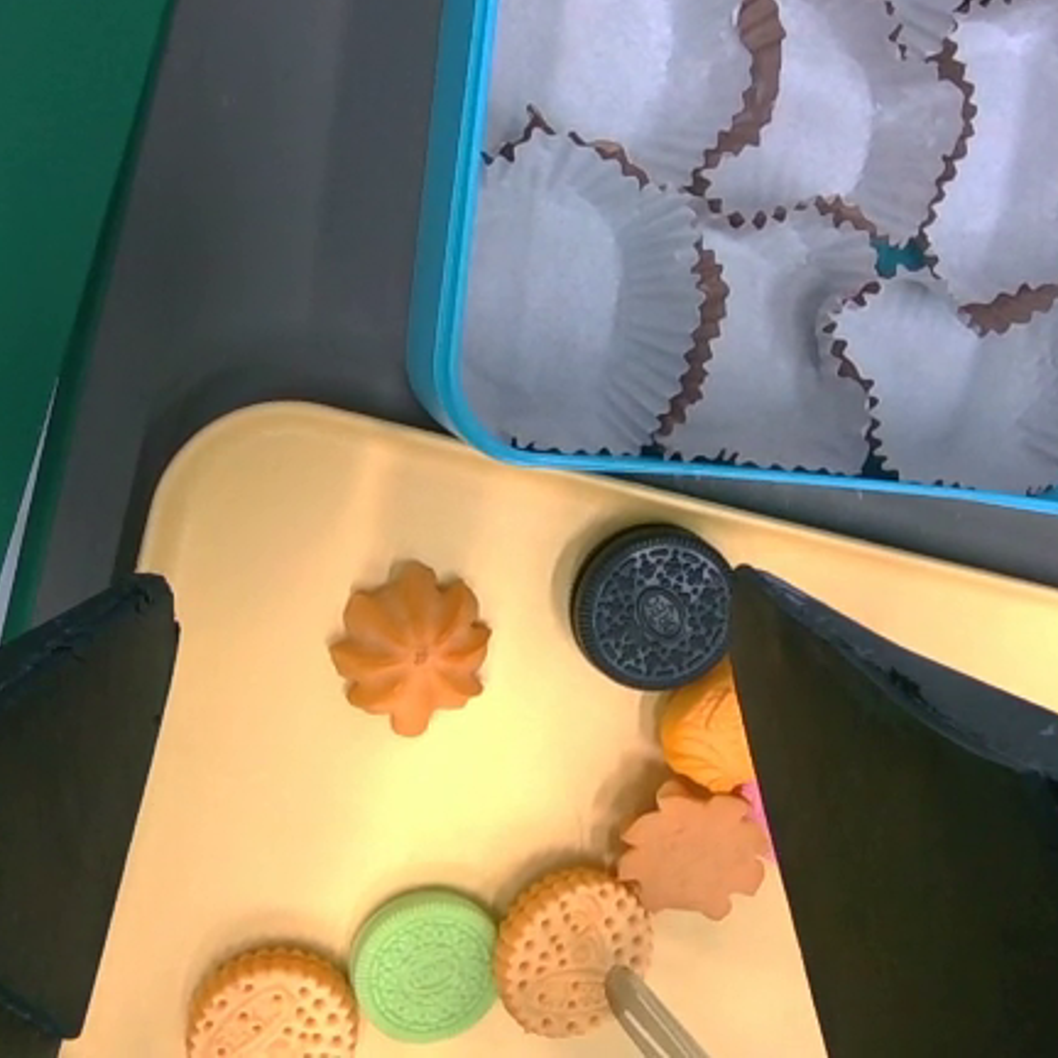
Query: I'd like the distance from the camera to the cookies. Answer in centimeters.
Result: 25.1cm
Query: Please tell me the depth of the yellow tray as seen from the camera. Answer in centimeters.
Result: 25.4cm
Query: In the real world, how wide is one of the cookies in centimeters?
Result: 4.2cm
